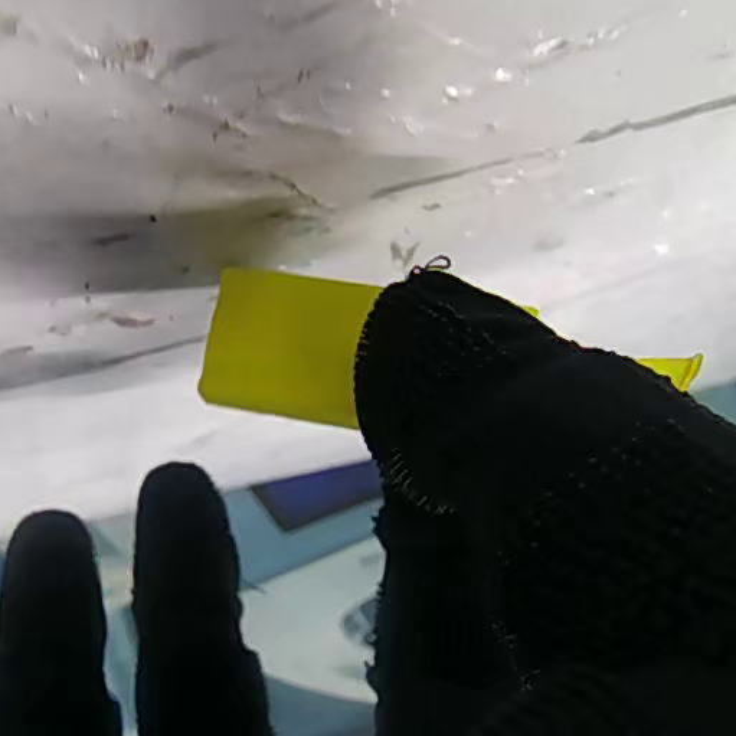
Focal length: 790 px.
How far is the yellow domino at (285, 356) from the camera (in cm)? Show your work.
Actual span ≈ 2.0 cm
Edge pixels: (275, 414), (300, 276)
Span in pixels = sqrt((300 - 275)^2 + (414 - 276)^2) = 140 px
Distance from the camera = focal length * actual span / span in pixels = 790 * 2.0 / 140 = 11.3 cm
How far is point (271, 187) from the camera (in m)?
0.097
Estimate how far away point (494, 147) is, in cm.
10.2
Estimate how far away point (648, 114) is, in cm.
10.3
